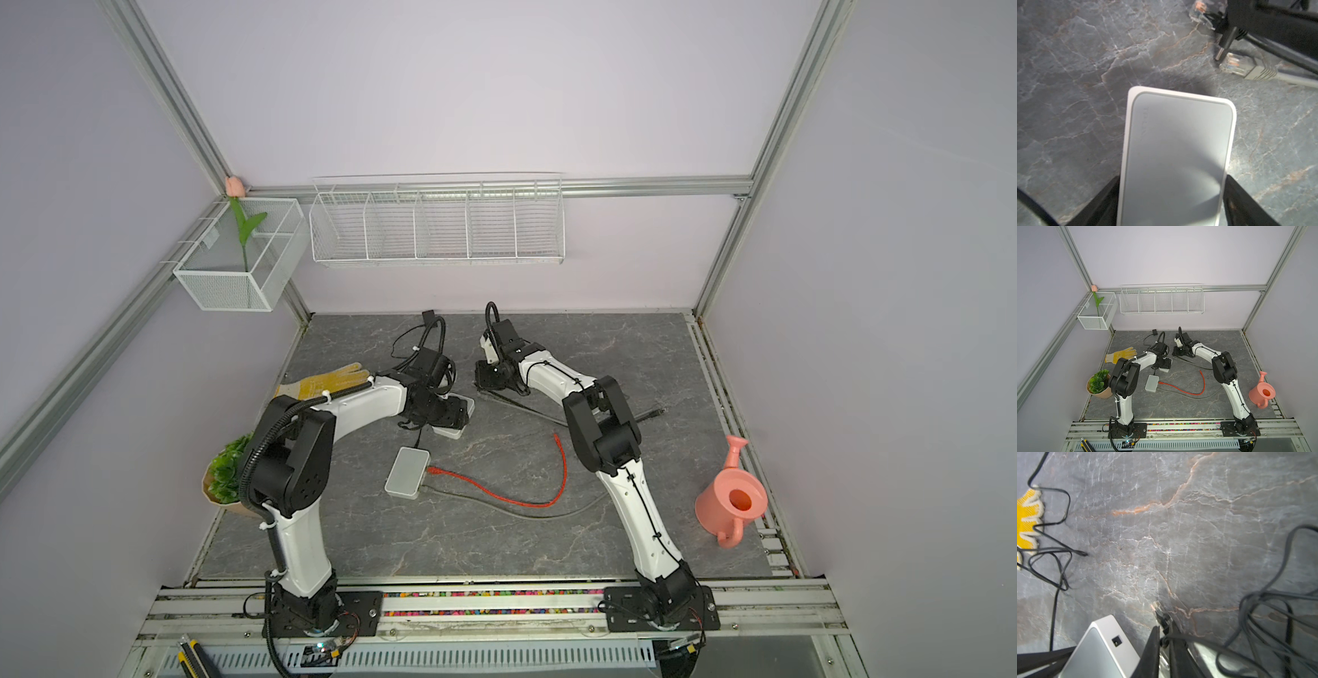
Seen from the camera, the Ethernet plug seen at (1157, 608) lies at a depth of 12 centimetres.
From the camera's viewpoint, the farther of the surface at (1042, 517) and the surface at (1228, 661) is the surface at (1042, 517).
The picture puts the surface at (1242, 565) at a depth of 9 centimetres.
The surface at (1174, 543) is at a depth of 12 centimetres.
